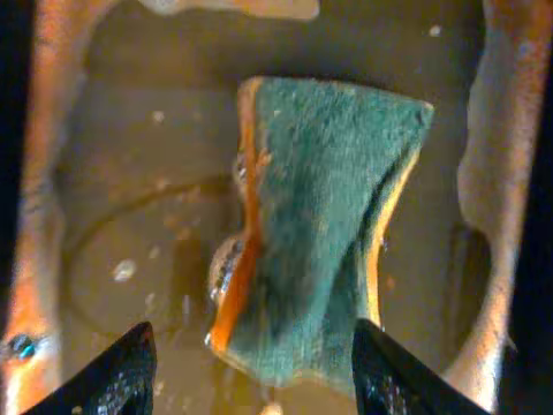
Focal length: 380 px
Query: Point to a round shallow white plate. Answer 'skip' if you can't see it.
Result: skip
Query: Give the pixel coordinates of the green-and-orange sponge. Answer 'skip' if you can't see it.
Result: x=319, y=231
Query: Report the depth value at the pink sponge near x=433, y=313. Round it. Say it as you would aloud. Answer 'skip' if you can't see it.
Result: skip
